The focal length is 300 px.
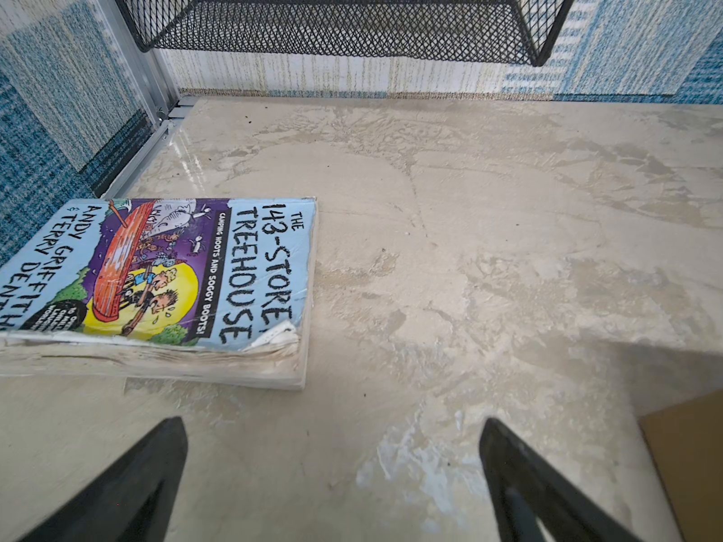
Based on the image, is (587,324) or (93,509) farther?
(587,324)

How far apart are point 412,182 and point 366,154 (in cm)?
5.7

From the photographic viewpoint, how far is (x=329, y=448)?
0.153 m

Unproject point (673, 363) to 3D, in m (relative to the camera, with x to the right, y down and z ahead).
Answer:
(0.171, 0.047, 0.191)

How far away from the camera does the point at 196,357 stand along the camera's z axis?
0.136 metres

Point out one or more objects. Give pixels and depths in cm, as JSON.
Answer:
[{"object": "colourful book", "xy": [148, 277], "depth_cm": 17.0}]

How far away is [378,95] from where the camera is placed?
38.2 centimetres

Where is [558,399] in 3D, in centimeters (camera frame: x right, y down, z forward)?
(10.2, 6.3, 17.4)

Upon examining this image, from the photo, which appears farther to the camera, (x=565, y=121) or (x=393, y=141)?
(x=565, y=121)

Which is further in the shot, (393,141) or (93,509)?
(393,141)

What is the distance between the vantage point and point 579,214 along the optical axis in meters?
0.257

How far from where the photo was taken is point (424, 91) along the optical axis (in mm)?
386

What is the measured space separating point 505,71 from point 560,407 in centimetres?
35.7

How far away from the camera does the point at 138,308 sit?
0.512 feet

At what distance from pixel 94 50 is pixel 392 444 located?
456mm

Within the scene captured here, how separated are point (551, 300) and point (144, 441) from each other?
224 mm

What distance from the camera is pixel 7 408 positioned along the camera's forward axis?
0.150 metres

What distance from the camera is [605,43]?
0.356 m
